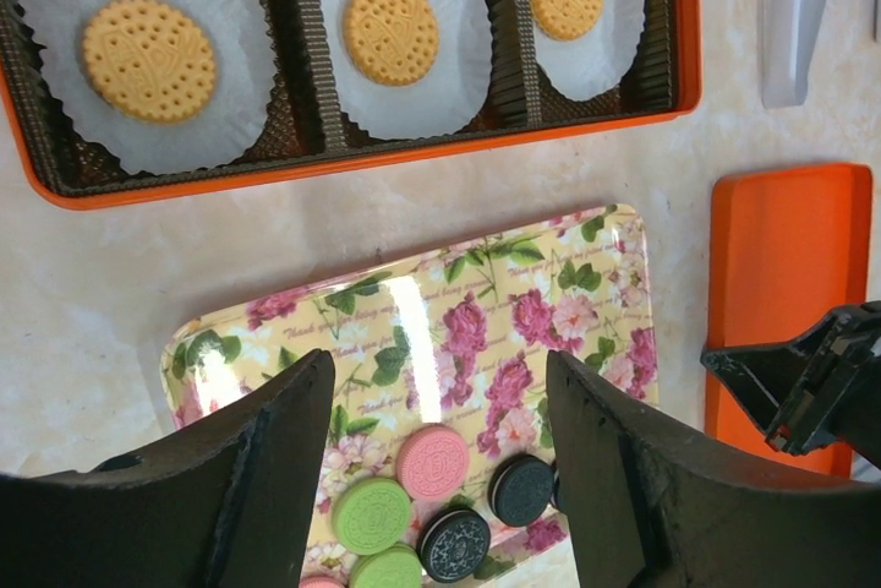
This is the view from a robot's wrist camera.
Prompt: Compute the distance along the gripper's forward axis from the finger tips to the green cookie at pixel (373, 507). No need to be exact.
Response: roughly 17 millimeters

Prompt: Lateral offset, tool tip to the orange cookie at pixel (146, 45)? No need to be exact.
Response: 118 millimeters left

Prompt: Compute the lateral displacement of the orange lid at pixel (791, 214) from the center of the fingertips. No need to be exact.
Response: 302 millimeters right

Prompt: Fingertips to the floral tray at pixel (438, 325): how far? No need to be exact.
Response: roughly 154 millimeters

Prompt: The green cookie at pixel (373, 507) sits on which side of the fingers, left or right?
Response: left

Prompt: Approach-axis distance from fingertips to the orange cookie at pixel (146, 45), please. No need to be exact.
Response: roughly 131 millimeters

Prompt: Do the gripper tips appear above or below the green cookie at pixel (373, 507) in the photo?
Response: above

